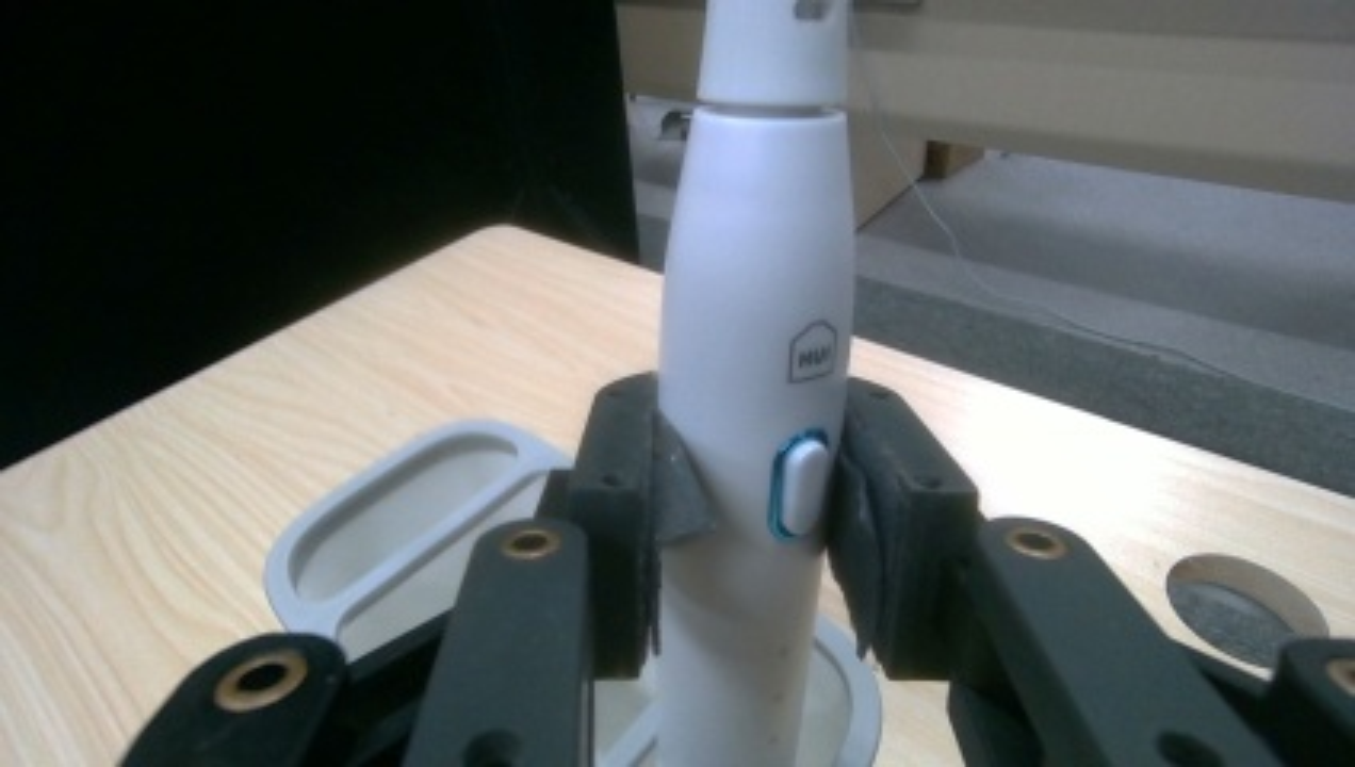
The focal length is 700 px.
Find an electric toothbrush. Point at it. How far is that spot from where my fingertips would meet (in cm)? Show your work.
Where the fingertips would meet: pixel (731, 423), depth ≈ 11.2 cm
Electric toothbrush: pixel (752, 365), depth ≈ 8.2 cm
Forward = object depth - fingertip depth = 8.2 - 11.2 = -3.0 cm
Right of the fingertips ≈ 0.0 cm
Down from the fingertips ≈ -0.9 cm
Total distance = √(forward² + right² + down²) = √((-3.0)² + 0.0² + (-0.9)²) = 3.1 cm
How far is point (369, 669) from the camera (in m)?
0.064
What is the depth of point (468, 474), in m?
0.206
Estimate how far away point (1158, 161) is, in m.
1.232
